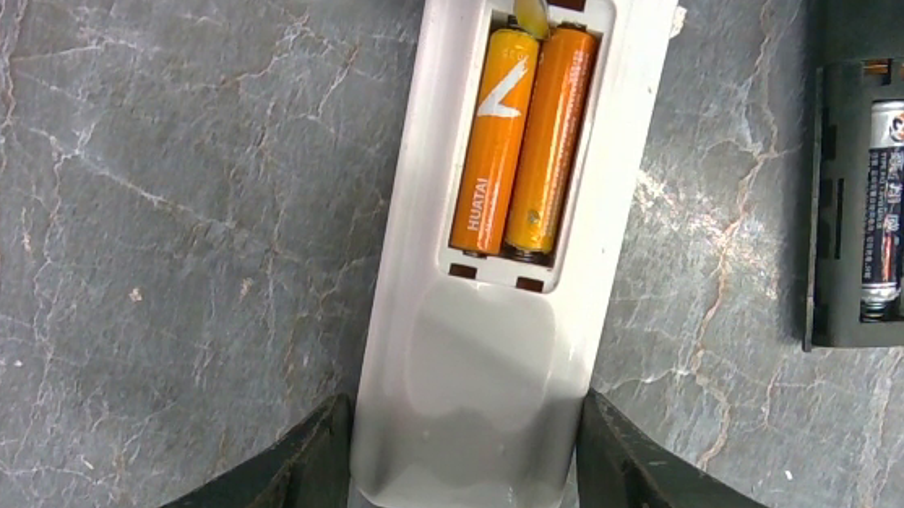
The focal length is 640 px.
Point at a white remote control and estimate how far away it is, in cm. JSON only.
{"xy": [466, 409], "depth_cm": 13.3}
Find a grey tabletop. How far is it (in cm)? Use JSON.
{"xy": [142, 263], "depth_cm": 14.6}
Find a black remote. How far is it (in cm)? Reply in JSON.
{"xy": [896, 4], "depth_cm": 12.5}
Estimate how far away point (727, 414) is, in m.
0.153
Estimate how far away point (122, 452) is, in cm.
15.4
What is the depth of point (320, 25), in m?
0.138
